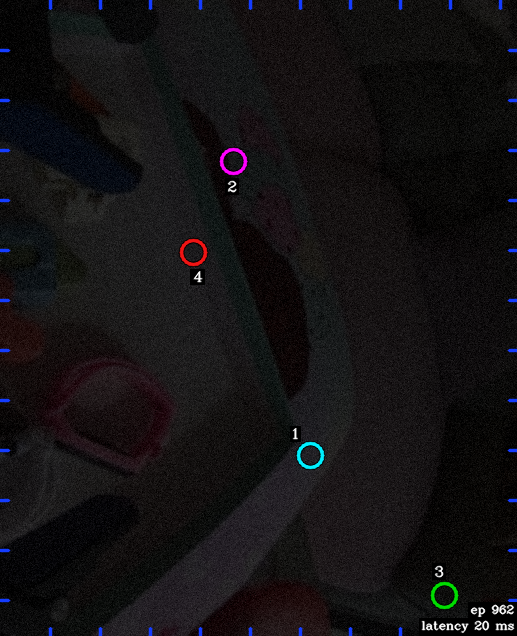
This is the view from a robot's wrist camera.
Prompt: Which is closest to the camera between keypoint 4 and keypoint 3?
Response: I'd say keypoint 4.

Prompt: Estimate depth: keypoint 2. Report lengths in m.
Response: Close to 0.271 m.

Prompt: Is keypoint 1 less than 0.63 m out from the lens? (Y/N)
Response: Y

